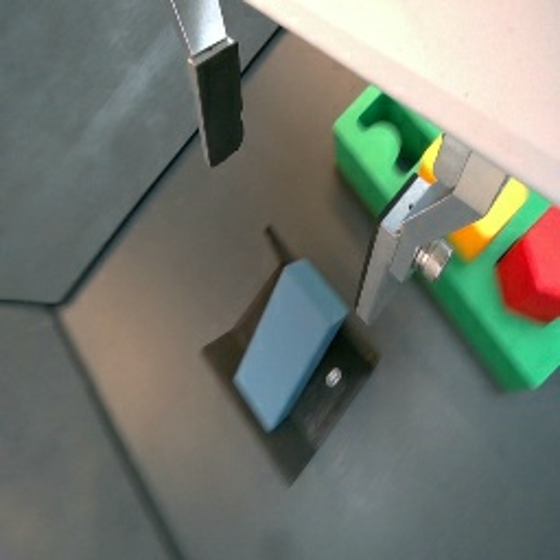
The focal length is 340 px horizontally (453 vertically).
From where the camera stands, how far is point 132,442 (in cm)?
35.2

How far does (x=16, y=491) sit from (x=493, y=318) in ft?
1.350

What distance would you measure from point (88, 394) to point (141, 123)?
0.763 ft

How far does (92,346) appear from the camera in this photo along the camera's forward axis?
38.4 cm

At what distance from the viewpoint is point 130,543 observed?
30.5 centimetres

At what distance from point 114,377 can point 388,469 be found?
287 mm

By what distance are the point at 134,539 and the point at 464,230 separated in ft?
1.110

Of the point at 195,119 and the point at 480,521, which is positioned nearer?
the point at 480,521

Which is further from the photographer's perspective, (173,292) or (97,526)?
(173,292)

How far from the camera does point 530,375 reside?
24.5 centimetres

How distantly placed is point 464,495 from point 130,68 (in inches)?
17.78

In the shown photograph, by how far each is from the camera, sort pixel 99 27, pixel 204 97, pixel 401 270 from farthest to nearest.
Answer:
pixel 99 27 > pixel 204 97 > pixel 401 270

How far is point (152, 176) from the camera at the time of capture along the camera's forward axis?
40.1 cm

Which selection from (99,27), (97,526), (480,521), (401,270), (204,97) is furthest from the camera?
(99,27)

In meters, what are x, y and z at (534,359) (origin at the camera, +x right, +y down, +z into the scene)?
(0.190, 0.044, 0.246)

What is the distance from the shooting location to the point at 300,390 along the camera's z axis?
291mm

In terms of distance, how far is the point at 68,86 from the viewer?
1.178 feet

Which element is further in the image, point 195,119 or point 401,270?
point 195,119

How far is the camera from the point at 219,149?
0.155 m

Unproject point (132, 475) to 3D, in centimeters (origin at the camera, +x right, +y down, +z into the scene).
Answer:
(-14.3, 14.8, 34.2)

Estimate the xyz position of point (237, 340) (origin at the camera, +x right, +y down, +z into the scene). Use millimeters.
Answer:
(-36, 45, 341)

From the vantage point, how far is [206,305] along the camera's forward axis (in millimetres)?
365

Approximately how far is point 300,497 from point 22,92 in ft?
1.342
